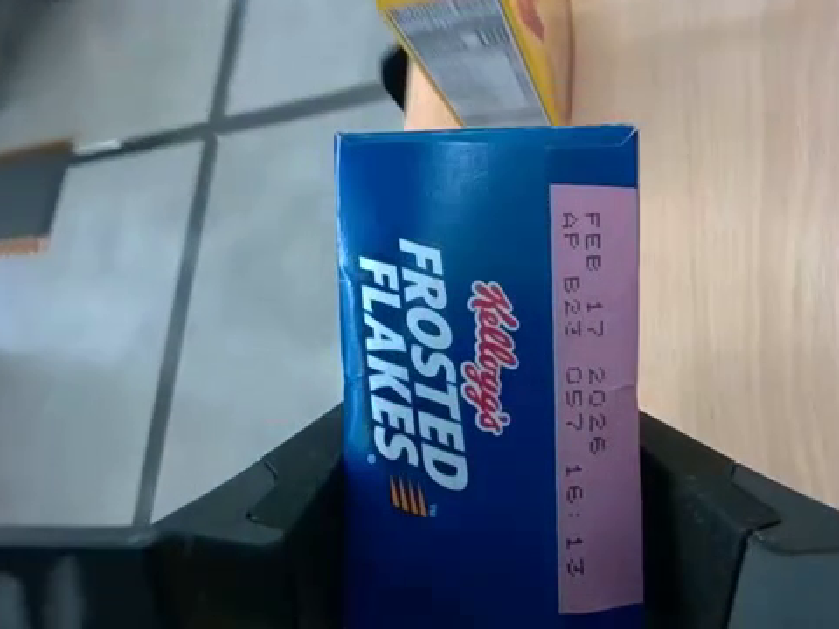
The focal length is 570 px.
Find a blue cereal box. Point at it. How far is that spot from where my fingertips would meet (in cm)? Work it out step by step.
Where the fingertips would meet: at (487, 418), depth ~ 11.0 cm
Blue cereal box: at (488, 215), depth ~ 7.2 cm
Ahead = object depth - fingertip depth = 7.2 - 11.0 = -3.8 cm
Right of the fingertips ~ -0.3 cm
Down from the fingertips ~ -3.2 cm
Distance = sqrt(ahead**2 + right**2 + down**2) = sqrt((-3.8)**2 + (-0.3)**2 + (-3.2)**2) = 5.0 cm
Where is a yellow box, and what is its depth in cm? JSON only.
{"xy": [488, 46], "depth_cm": 19.3}
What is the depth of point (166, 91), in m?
2.098
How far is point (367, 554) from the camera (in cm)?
7.5
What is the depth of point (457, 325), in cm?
7.3
